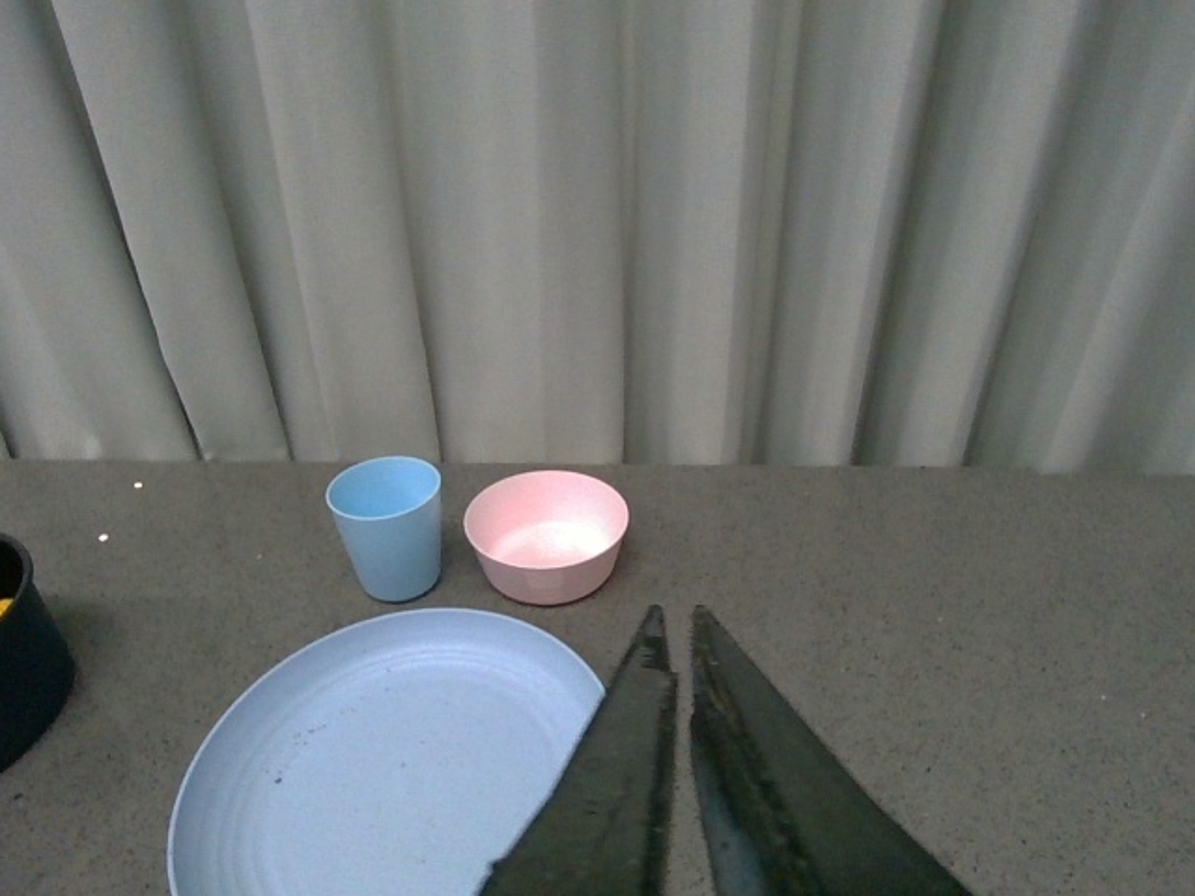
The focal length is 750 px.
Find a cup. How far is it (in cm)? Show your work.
Pixel: (404, 536)
Edges: (382, 458), (382, 600)
Apparent size = 600 - 458 = 142 px
Real size: about 10.4 cm
Distance = focal length * real size / apparent size = 750 * 10.4 / 142 = 54.9 cm
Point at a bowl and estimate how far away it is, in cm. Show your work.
Pixel: (546, 531)
Edges: (469, 537), (622, 537)
Apparent size = 622 - 469 = 153 px
Real size: about 11.5 cm
Distance = focal length * real size / apparent size = 750 * 11.5 / 153 = 56.4 cm
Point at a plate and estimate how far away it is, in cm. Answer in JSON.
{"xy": [393, 756], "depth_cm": 41.6}
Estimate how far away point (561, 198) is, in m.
0.575
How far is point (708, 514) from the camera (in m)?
0.631
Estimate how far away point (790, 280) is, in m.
0.643
